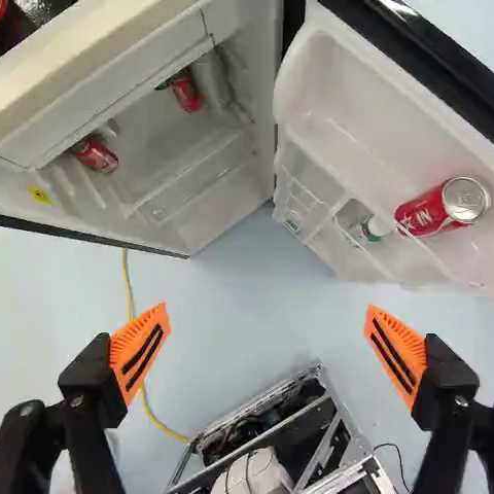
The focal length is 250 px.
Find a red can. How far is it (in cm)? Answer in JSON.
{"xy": [422, 212], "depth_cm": 29.3}
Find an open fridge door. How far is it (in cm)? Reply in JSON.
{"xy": [372, 102], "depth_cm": 28.4}
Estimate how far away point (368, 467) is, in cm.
43.5
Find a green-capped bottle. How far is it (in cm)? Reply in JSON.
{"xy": [374, 227], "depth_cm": 42.8}
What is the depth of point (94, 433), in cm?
9.1
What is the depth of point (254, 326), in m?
0.960
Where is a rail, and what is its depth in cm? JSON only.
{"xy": [422, 242], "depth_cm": 33.5}
